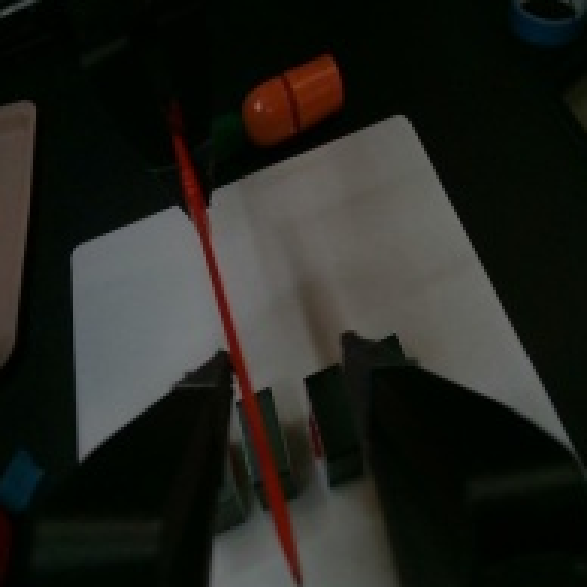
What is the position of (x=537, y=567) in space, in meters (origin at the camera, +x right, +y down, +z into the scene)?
(0.037, 0.032, 0.073)

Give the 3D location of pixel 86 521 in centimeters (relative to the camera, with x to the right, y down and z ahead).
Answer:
(-3.2, 2.6, 7.0)

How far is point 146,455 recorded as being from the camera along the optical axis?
83 millimetres

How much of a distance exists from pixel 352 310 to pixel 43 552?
270mm

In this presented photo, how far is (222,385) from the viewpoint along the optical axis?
0.414 feet

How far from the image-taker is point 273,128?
0.402 meters

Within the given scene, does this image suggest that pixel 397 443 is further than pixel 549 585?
Yes

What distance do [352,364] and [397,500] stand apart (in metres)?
0.032

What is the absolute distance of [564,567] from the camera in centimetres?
7.3

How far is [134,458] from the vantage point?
0.082m

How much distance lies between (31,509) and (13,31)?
0.471m

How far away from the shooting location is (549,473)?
7.5 cm

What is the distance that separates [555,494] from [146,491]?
0.065 m

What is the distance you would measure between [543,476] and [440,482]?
1.7cm

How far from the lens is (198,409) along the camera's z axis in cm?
9.9

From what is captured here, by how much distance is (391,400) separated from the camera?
10.5 cm

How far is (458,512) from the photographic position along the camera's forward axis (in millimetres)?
78

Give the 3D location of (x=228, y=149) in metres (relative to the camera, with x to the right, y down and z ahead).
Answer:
(-0.059, -0.097, 0.416)

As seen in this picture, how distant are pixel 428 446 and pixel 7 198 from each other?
47.7 centimetres
